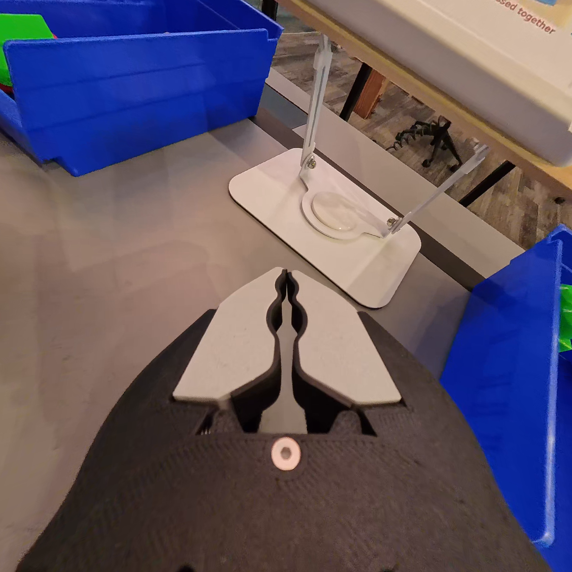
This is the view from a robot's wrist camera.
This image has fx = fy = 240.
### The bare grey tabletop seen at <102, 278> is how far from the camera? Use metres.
0.190 m

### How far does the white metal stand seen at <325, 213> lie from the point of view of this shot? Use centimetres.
28.5 cm

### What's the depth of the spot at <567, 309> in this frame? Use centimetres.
21.1 cm

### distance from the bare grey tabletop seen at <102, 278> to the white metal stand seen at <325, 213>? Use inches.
9.0 in

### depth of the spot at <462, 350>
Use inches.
9.1 in

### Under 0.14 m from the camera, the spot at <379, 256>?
no

